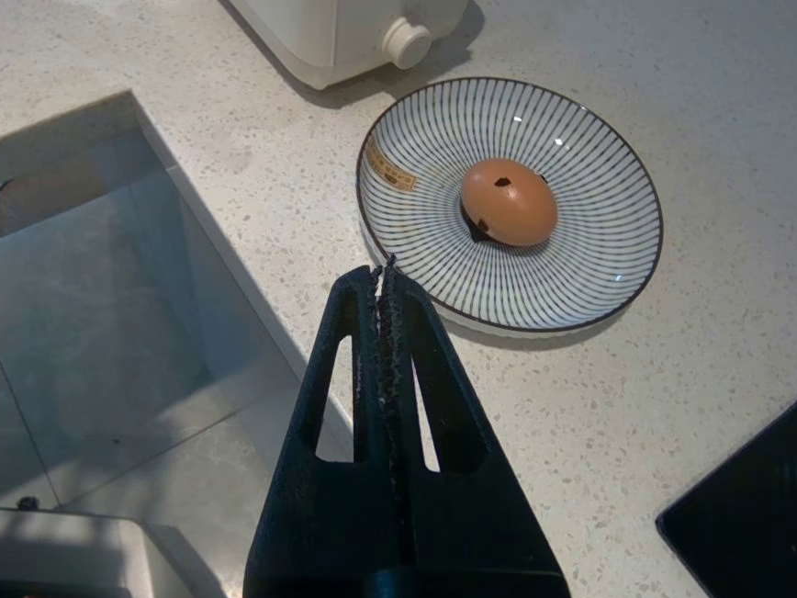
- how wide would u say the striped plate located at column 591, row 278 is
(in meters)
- 0.181 m
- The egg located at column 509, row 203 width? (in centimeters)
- 5.2 cm
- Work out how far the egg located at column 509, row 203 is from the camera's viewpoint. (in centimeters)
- 32.4 cm
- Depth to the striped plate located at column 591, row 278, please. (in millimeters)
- 347 mm
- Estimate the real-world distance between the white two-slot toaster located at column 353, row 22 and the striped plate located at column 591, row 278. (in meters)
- 0.204 m
